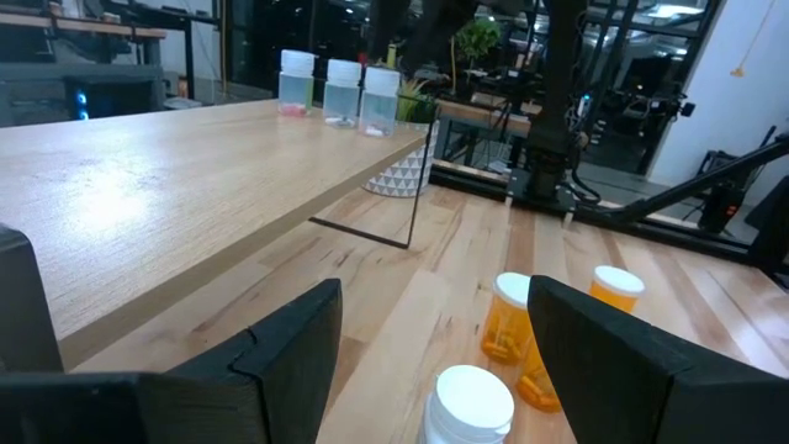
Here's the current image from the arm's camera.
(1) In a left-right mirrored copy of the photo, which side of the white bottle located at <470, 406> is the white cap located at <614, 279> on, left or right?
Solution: left
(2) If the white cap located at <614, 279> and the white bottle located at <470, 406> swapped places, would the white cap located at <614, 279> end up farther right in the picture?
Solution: no
